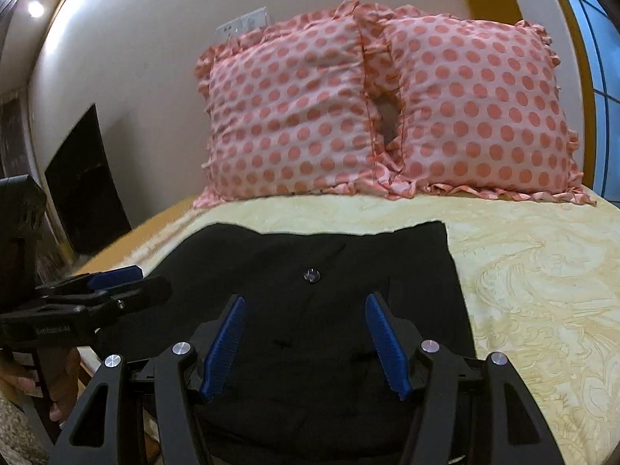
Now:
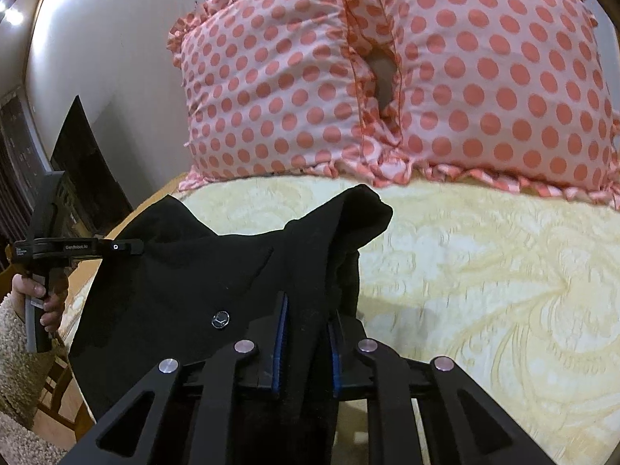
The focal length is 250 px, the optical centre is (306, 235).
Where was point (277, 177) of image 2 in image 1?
[298, 197]
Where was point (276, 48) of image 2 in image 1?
[307, 86]
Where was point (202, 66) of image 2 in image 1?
[234, 94]
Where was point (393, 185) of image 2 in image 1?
[402, 198]
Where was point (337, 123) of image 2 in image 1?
[354, 152]
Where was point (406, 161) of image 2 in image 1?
[409, 182]
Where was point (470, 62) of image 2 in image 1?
[459, 105]
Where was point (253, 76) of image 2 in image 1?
[284, 108]
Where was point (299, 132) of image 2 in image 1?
[323, 157]
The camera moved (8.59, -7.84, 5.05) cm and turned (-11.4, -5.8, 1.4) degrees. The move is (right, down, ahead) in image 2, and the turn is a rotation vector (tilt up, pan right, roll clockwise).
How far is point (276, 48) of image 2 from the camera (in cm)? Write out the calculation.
Match in image 1: (307, 86)
Lens distortion: too large to triangulate
Depth by eye ≈ 33.5 cm
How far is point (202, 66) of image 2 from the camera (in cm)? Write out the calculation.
Match in image 1: (234, 94)
Lens distortion: too large to triangulate
Depth by eye ≈ 40.6 cm
